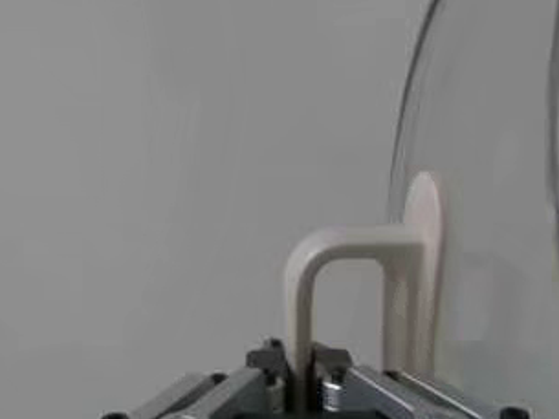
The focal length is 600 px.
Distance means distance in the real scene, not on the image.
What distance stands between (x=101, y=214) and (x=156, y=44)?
157mm

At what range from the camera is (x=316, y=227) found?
528 millimetres

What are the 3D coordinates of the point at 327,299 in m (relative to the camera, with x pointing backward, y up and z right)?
(-0.536, -0.080, 0.042)

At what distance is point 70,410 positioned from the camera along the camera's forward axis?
56.2 cm

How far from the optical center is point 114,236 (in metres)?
0.538

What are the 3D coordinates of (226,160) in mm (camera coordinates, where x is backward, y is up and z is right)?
(-525, 43, -47)

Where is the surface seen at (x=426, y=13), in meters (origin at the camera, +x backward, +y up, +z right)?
(-0.500, 0.162, 0.121)

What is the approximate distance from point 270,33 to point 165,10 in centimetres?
9.2

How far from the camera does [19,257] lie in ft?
1.789

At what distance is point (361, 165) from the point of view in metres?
0.520

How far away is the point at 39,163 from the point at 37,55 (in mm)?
95

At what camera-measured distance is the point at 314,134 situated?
519mm

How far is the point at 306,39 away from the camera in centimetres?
50.9

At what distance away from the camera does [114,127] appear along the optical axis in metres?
0.526

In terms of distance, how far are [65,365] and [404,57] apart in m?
0.412

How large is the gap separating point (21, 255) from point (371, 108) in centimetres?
34.1

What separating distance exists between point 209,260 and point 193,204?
53mm

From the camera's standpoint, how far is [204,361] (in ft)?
1.799
